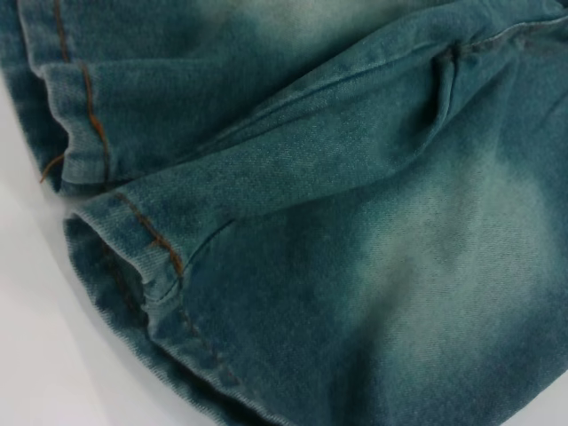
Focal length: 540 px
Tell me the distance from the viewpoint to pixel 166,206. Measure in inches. The depth is 7.4 inches.
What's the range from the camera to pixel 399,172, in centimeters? 27.9 centimeters, roughly.
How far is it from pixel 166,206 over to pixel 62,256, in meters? ~0.046 meters
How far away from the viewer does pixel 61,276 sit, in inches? Approximately 7.8 inches.
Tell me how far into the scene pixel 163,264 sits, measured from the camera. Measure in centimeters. Roughly 18.7 centimeters from the viewpoint.
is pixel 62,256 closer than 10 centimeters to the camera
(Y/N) N.
